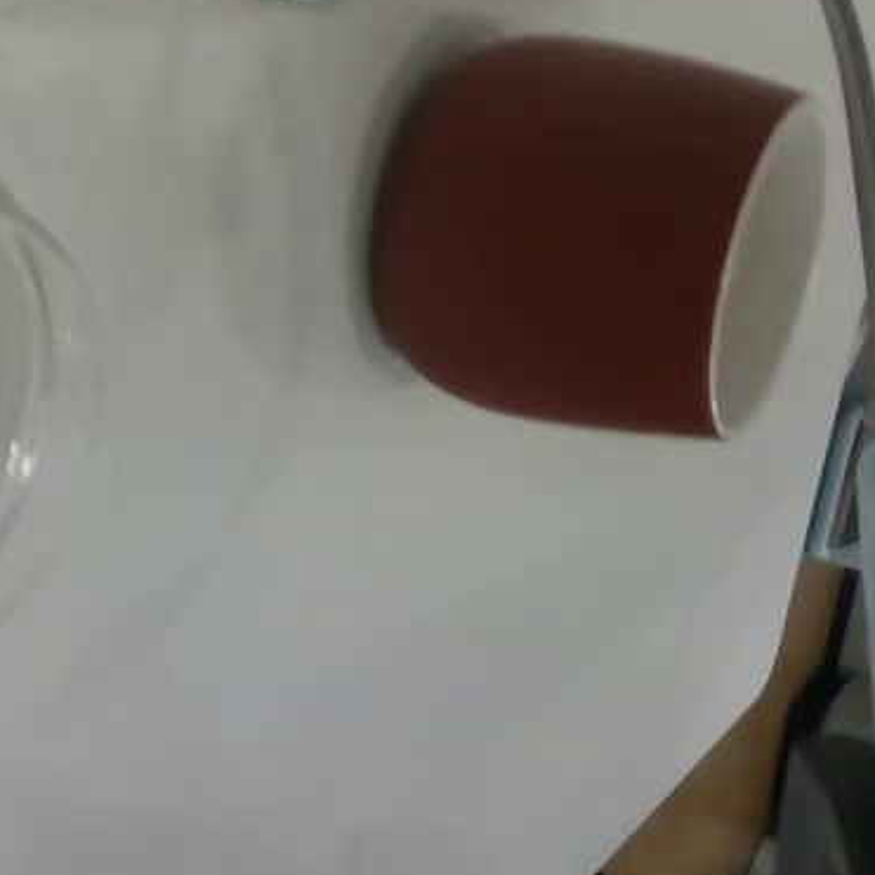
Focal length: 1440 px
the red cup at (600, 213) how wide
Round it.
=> I'd estimate 11 cm.
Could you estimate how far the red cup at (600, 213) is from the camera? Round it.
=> Its depth is about 31 cm.
